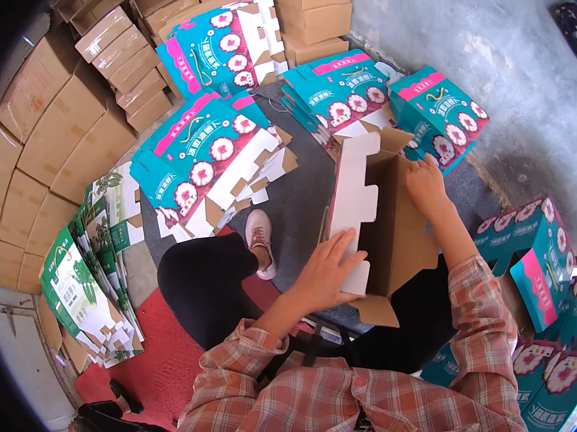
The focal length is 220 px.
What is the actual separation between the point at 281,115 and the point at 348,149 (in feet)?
2.091

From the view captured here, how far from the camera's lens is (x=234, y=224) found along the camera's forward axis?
2.788ft

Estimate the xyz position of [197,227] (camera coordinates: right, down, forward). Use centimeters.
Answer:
(-33.1, 4.2, 76.0)

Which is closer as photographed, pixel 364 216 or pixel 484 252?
pixel 364 216

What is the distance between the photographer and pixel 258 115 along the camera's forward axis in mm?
863

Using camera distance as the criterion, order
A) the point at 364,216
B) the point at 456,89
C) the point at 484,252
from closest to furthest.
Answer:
the point at 364,216
the point at 484,252
the point at 456,89

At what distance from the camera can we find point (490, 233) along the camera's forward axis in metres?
0.622

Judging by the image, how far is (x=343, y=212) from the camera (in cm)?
41.6

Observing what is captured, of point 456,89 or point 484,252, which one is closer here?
point 484,252

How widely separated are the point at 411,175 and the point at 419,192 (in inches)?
1.61

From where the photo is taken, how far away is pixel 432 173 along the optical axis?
327 millimetres

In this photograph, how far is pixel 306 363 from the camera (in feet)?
1.168

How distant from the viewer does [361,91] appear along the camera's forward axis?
2.790 feet

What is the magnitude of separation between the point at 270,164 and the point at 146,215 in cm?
63.5

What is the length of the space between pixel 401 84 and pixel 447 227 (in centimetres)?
66.5

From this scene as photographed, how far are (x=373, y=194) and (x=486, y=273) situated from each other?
0.241 m

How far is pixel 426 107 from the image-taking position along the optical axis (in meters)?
0.609

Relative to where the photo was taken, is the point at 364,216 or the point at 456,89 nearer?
the point at 364,216

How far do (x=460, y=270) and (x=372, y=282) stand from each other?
0.209 metres

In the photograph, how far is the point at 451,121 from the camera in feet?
1.952

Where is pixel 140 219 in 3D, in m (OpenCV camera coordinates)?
(-0.712, 0.018, 0.888)

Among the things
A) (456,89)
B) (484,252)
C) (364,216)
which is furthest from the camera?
(456,89)

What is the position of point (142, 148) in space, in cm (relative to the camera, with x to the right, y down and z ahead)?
(-64.5, -28.8, 78.3)
